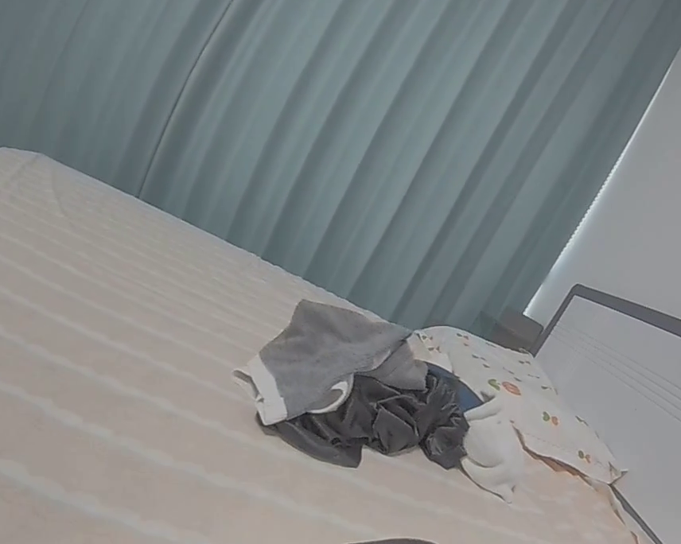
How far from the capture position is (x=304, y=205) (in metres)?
1.724

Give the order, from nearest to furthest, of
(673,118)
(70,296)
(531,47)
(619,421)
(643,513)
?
1. (70,296)
2. (643,513)
3. (619,421)
4. (673,118)
5. (531,47)

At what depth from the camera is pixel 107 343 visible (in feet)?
1.462

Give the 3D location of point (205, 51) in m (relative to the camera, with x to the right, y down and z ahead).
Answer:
(-0.553, -0.924, 1.662)

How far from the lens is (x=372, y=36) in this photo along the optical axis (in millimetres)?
1630

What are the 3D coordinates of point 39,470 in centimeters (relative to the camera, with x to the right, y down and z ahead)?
(-22.0, 12.5, 23.7)

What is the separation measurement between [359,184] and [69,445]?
60.49 inches

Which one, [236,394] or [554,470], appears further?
[554,470]

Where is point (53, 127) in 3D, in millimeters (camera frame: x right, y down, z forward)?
(-1284, -716, 1720)

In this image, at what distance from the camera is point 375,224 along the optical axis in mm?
1722

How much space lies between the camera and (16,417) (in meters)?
0.273

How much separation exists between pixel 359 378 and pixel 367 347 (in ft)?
0.131

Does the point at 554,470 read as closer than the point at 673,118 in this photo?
Yes

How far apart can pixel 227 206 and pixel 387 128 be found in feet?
2.330

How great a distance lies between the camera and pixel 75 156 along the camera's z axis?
1.733m

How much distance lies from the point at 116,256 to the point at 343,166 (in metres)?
1.110

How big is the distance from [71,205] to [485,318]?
5.186 feet

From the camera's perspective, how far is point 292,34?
64.72 inches

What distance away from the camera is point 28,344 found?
0.369 meters

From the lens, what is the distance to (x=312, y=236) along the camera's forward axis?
1.739 metres

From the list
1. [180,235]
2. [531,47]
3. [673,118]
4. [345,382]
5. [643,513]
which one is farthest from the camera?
[531,47]

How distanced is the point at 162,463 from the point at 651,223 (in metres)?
1.499

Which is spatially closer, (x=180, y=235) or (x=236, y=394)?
(x=236, y=394)
